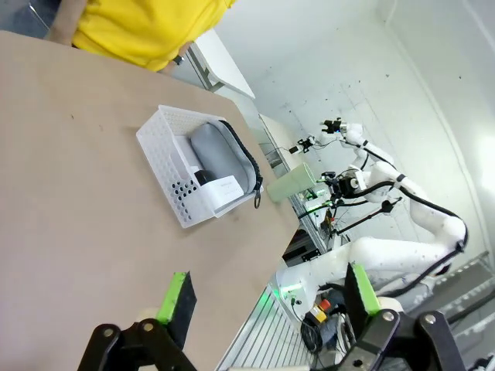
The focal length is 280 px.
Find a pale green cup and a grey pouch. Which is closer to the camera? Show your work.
Pale green cup: pixel (299, 179), depth ≈ 94.1 cm
Grey pouch: pixel (219, 148), depth ≈ 62.3 cm
Compare the depths: 62.3 < 94.1
Answer: grey pouch
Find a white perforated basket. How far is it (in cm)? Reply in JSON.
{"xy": [164, 135], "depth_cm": 44.3}
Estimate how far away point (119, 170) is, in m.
0.40
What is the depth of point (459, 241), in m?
0.72
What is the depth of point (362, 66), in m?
3.03
